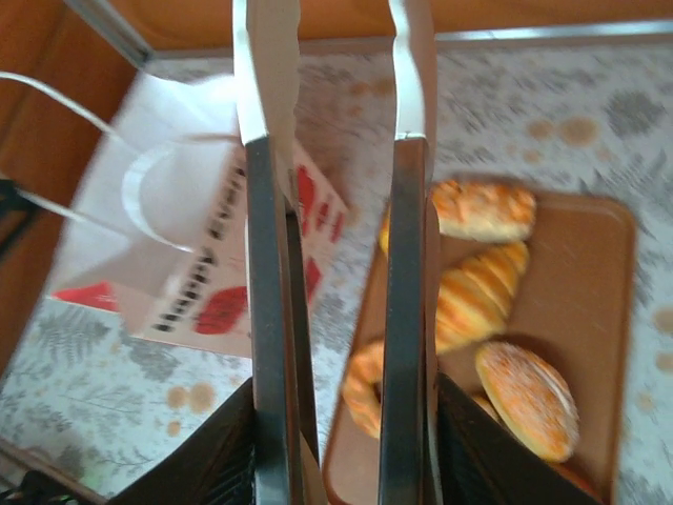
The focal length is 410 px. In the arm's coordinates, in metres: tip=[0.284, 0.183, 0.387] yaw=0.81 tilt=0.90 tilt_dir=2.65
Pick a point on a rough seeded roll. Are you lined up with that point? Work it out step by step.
Rough seeded roll: pixel (531, 399)
Where the gripper would land, going straight down: (346, 393)
Gap right in the image ≈ 0.065 m
Gap up in the image ≈ 0.010 m
Image right, in the arm's axes = (cos(yaw), sin(yaw)) = (cos(0.81), sin(0.81)) = (0.689, 0.724)
Image up, in the arm's axes = (-sin(yaw), cos(yaw)) = (-0.724, 0.689)
Move = gap right × image right + gap up × image up = 0.065 × (0.689, 0.724) + 0.010 × (-0.724, 0.689) = (0.038, 0.054) m
New position = tip + move = (0.284, 0.183) + (0.038, 0.054) = (0.322, 0.237) m
Length of the move = √(0.038² + 0.054²) = 0.066 m
Lined up (within 0.02 m)? 0.066 ≥ 0.02, so no
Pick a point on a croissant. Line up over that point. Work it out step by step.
Croissant: pixel (477, 289)
Where the gripper would land, going straight down: (346, 393)
Gap right in the image ≈ 0.033 m
Gap up in the image ≈ 0.115 m
Image right, in the arm's axes = (cos(yaw), sin(yaw)) = (cos(0.81), sin(0.81)) = (0.689, 0.724)
Image up, in the arm's axes = (-sin(yaw), cos(yaw)) = (-0.724, 0.689)
Move = gap right × image right + gap up × image up = 0.033 × (0.689, 0.724) + 0.115 × (-0.724, 0.689) = (-0.061, 0.103) m
New position = tip + move = (0.284, 0.183) + (-0.061, 0.103) = (0.223, 0.286) m
Length of the move = √((-0.061)² + 0.103²) = 0.120 m
Lined up to begin with (within 0.02 m)? 0.120 ≥ 0.02, so no
